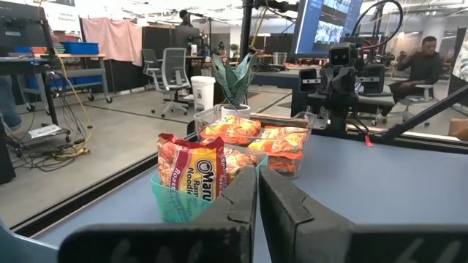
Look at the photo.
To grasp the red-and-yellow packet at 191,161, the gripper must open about 2.7 inches.
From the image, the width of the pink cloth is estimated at 31.9 inches.
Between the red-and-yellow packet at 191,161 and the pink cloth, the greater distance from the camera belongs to the pink cloth.
